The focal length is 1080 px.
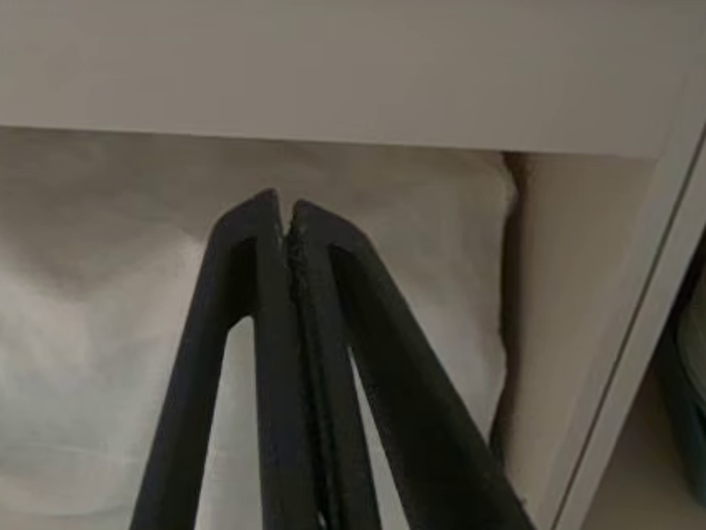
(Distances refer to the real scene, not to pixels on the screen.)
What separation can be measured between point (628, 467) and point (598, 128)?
439mm

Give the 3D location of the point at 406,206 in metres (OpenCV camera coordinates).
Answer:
(0.035, -0.041, 0.779)

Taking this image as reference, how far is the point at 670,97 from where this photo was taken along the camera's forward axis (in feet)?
1.70

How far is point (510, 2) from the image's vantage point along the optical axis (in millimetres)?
477

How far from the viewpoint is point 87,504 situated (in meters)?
0.77

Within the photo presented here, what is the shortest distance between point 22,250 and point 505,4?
0.39 meters

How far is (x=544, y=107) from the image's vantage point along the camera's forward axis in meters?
0.52

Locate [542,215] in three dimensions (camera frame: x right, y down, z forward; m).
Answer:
(0.123, -0.034, 0.750)

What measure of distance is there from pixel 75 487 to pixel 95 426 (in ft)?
0.17

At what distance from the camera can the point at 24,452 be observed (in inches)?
30.66

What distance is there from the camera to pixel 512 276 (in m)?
0.82

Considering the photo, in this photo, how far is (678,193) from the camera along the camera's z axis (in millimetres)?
560

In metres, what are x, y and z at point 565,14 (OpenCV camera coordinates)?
(0.089, -0.108, 0.483)

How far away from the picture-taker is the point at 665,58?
19.79 inches

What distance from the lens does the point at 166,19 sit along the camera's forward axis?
0.48 m

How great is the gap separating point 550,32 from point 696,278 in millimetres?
517
